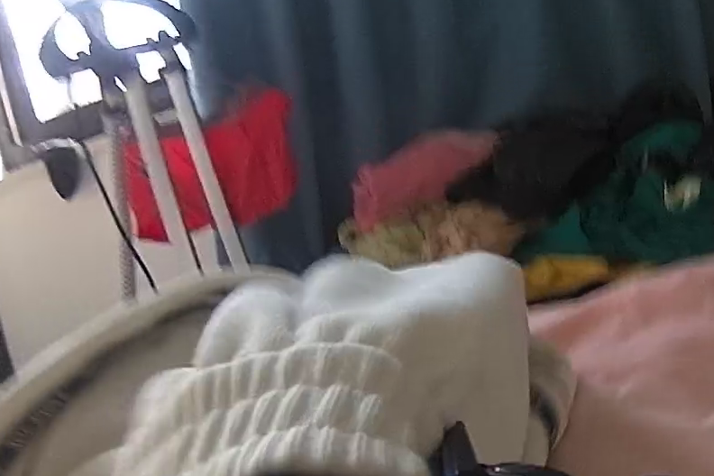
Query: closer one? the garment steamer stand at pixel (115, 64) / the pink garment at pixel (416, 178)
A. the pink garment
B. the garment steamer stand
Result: B
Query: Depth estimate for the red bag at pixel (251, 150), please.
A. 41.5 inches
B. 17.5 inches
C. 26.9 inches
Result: A
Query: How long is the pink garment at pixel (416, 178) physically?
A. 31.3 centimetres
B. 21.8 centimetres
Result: A
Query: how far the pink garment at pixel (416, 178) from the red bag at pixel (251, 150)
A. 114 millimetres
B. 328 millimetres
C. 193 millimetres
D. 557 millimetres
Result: B
